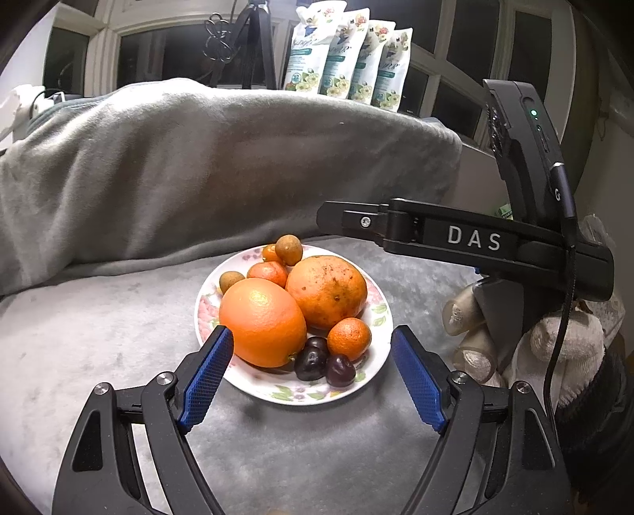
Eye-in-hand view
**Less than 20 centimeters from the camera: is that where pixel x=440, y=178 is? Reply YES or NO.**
NO

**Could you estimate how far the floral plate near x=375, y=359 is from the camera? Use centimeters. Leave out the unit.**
18.5

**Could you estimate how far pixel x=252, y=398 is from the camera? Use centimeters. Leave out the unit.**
16.8

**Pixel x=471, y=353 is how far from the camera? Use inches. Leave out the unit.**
4.5

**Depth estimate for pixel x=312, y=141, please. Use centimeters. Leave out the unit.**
25.8

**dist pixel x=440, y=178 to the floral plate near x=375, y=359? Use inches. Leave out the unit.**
13.9

